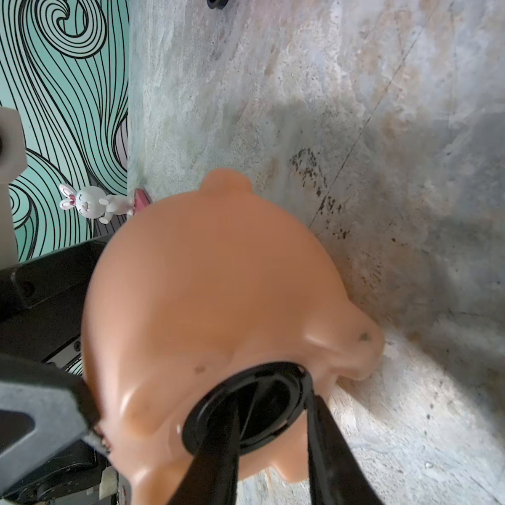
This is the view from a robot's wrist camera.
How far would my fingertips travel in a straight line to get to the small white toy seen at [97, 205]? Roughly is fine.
Distance is 40 cm.
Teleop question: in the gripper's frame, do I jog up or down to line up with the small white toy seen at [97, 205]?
It's down in the gripper's frame.
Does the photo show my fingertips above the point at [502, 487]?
Yes.
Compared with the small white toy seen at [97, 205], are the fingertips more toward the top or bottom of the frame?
The fingertips are closer to the bottom edge than the small white toy seen at [97, 205].
